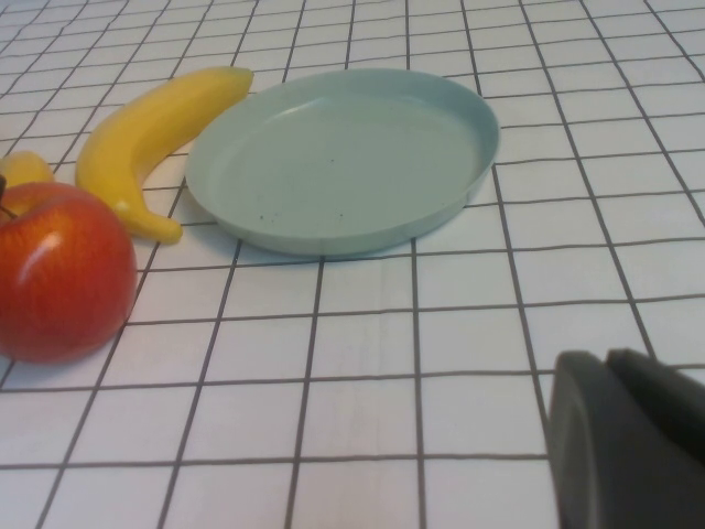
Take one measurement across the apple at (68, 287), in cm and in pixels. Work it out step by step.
Real span ≈ 8.1 cm
Edge pixels: (68, 185), (68, 359)
Apparent span = 359 - 185 = 174 px
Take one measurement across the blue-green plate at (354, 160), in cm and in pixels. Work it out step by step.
Real span ≈ 18.1 cm
Edge pixels: (186, 180), (497, 145)
Apparent span = sqrt((497 - 186)^2 + (180 - 145)^2) = 313 px
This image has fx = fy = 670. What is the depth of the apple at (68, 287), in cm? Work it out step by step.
Distance from the camera = focal length * real span / apparent span = 670 * 8.1 / 174 = 31.2 cm
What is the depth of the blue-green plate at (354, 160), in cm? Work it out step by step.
Distance from the camera = focal length * real span / apparent span = 670 * 18.1 / 313 = 38.7 cm
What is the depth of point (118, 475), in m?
0.267
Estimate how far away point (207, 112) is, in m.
0.451
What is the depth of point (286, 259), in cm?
35.3
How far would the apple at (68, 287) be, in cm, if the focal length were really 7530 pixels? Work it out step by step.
Distance from the camera = focal length * real span / apparent span = 7530 * 8.1 / 174 = 350.5 cm
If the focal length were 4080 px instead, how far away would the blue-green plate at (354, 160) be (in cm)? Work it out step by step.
Distance from the camera = focal length * real span / apparent span = 4080 * 18.1 / 313 = 235.9 cm
